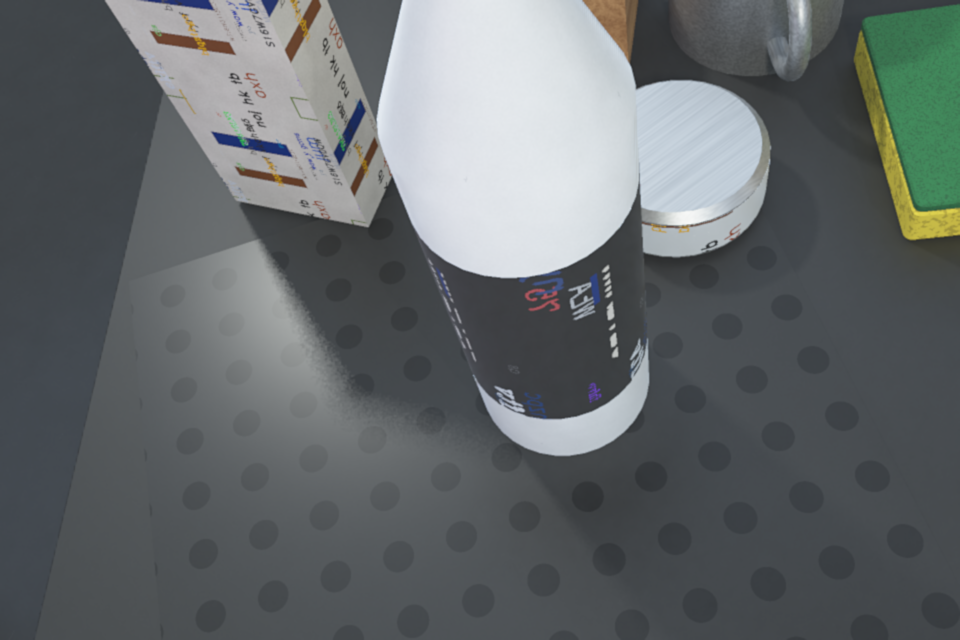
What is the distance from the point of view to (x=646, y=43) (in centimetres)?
53.6

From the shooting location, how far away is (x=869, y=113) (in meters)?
0.486

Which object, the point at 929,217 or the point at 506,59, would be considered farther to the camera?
the point at 929,217

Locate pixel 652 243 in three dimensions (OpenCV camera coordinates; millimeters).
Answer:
(80, -36, 455)

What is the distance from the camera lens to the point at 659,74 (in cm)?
52.4

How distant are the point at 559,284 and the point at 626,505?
144mm

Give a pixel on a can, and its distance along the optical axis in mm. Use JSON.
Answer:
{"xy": [698, 166], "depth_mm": 446}

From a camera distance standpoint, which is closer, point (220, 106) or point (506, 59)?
point (506, 59)

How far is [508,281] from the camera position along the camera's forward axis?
301mm

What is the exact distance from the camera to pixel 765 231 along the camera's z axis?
464mm

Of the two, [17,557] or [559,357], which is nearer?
[559,357]

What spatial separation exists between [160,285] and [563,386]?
248mm

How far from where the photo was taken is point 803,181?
47.6 cm

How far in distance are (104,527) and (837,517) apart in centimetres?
32.2

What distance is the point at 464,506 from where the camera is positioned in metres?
0.424

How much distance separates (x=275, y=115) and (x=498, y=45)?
0.224 metres

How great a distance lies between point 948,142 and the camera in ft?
1.441

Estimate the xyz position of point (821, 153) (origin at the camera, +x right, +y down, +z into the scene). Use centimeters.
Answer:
(16.8, -8.2, 48.2)
